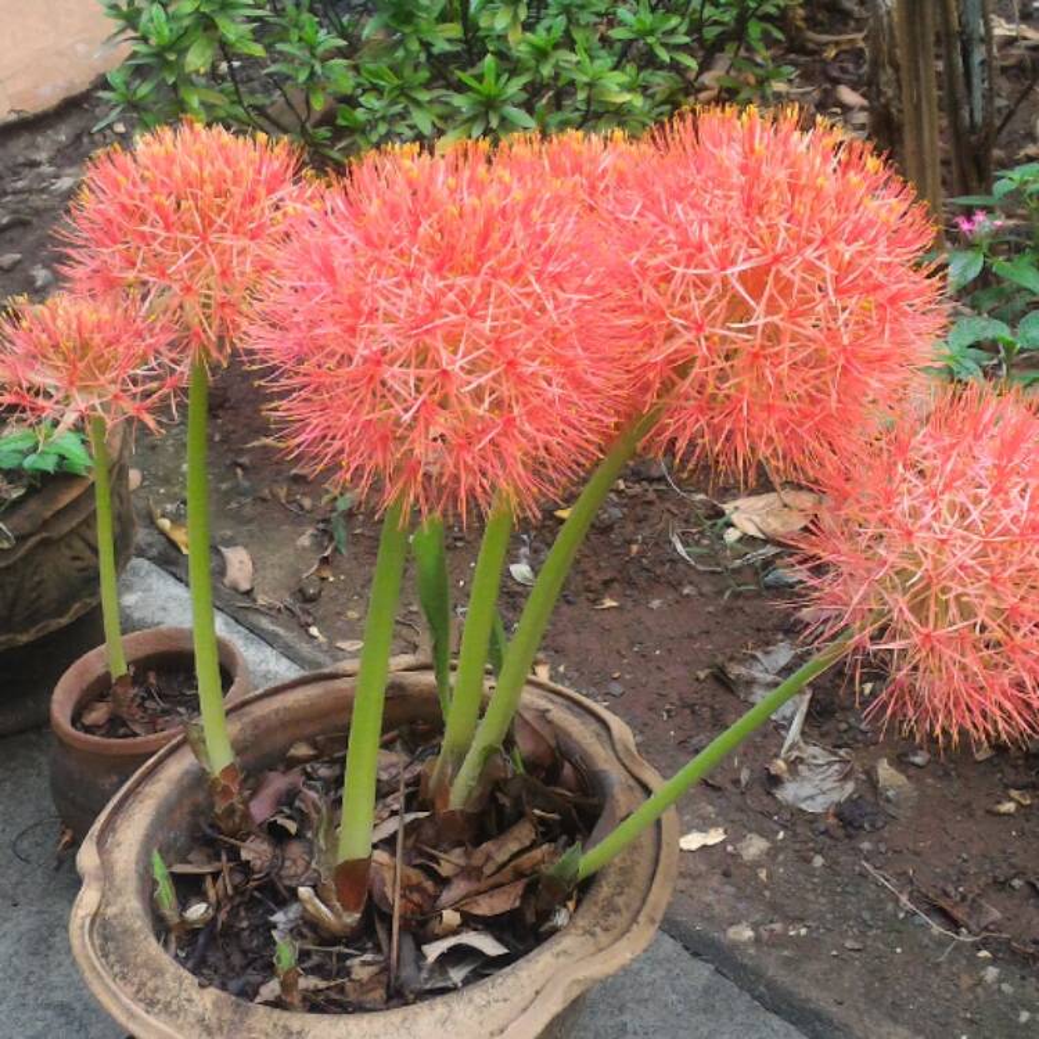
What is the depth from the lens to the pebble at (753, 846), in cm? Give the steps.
Opposite edges: (764, 837), (742, 859)
Physical size across the line of sight ≈ 3.7 cm
Apparent size = √((764 − 742)² + (859 − 837)²) = 31 px
Focal length ≈ 1200 px
Depth = focal length × physical size ÷ apparent size = 1200 × 3.7 ÷ 31 = 143.2 cm
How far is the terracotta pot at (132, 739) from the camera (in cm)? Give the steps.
Opposite edges: (53, 803), (232, 644)
Physical size across the line of sight ≈ 27.4 cm
Apparent size = √((232 − 53)² + (803 − 644)²) = 239 px
Depth = focal length × physical size ÷ apparent size = 1200 × 27.4 ÷ 239 = 137.6 cm
